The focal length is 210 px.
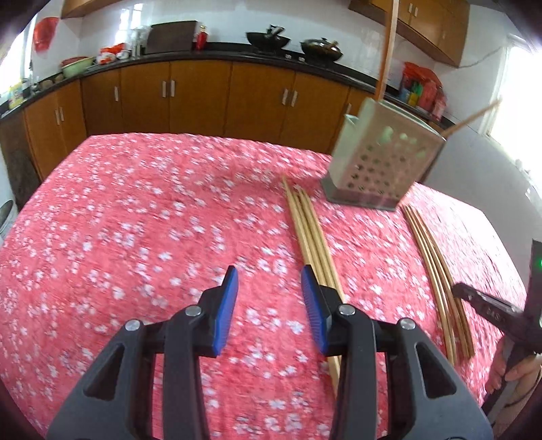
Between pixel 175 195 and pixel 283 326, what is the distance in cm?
17.9

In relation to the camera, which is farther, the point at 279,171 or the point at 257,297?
the point at 279,171

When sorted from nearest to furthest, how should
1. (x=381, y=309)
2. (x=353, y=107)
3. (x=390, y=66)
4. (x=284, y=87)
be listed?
1. (x=381, y=309)
2. (x=284, y=87)
3. (x=353, y=107)
4. (x=390, y=66)

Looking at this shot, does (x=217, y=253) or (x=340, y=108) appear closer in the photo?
(x=217, y=253)

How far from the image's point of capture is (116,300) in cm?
12.5

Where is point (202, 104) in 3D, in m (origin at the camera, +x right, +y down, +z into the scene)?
(-0.425, -0.733, 1.108)

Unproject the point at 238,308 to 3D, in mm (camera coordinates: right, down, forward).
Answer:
(-24, 68, 150)

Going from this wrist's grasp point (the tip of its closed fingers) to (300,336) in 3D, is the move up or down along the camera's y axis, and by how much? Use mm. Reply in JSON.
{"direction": "down", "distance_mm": 55}

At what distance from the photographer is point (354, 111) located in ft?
3.974

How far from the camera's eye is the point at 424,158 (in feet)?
0.706

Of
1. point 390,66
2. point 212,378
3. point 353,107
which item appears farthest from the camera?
point 390,66

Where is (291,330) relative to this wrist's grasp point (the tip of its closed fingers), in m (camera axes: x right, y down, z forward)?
(0.017, 0.050, 0.014)

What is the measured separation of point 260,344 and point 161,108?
143.4 cm

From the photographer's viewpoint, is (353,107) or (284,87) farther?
(353,107)

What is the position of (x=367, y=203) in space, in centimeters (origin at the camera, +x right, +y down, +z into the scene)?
(14.0, -2.4, 27.6)

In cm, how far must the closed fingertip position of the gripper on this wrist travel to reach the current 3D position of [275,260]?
5.8

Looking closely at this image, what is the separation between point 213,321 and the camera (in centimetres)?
7.1

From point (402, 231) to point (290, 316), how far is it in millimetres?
219

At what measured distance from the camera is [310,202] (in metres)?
0.253

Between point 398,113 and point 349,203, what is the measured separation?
138mm

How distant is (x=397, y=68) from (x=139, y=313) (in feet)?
7.875

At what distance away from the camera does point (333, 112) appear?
48.17 inches

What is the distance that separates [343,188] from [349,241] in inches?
2.84

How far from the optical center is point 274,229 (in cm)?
21.6

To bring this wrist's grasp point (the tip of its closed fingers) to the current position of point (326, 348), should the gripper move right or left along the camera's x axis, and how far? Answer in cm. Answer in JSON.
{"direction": "right", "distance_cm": 2.0}

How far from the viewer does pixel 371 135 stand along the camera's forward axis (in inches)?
7.67

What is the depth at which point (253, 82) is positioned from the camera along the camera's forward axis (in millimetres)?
1050
